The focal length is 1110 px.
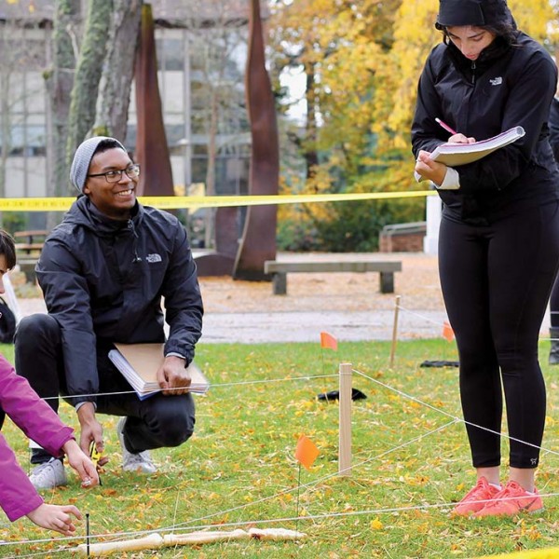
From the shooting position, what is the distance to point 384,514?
4328 mm

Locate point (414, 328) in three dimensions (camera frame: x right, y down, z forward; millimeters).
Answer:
(1473, 535, 12133)

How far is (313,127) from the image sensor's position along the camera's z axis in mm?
34781

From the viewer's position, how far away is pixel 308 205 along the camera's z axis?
108 ft

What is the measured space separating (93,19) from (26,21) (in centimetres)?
1861

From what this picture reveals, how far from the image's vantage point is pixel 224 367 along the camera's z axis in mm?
8719

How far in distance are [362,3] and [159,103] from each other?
10530 mm

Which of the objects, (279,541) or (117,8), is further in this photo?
(117,8)

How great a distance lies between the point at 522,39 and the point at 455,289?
968 millimetres

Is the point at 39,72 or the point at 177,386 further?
the point at 39,72

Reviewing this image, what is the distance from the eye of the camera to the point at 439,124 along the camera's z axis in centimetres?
427

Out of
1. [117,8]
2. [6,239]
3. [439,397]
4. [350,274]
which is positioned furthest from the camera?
[350,274]

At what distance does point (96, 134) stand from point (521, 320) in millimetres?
11062

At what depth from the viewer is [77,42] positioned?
2775 centimetres

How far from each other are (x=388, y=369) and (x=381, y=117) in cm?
2174

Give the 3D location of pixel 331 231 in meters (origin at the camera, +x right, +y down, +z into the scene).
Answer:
(1.56, -1.45, 33.50)

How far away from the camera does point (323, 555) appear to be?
381 centimetres

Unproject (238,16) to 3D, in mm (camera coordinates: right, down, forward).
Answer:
(-1200, -7617, 32094)

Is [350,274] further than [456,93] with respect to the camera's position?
Yes

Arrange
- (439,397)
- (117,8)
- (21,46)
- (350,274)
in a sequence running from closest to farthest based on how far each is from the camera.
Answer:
(439,397)
(117,8)
(350,274)
(21,46)

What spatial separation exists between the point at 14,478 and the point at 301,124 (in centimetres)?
3321

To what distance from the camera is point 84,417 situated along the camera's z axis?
14.0 feet

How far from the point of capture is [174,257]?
16.3 ft
